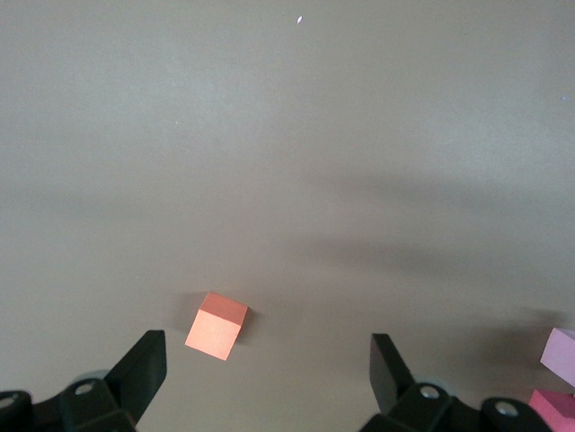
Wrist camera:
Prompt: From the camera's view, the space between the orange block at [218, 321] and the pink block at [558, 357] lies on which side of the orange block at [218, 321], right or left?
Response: right

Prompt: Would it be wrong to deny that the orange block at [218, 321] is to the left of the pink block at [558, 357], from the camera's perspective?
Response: yes

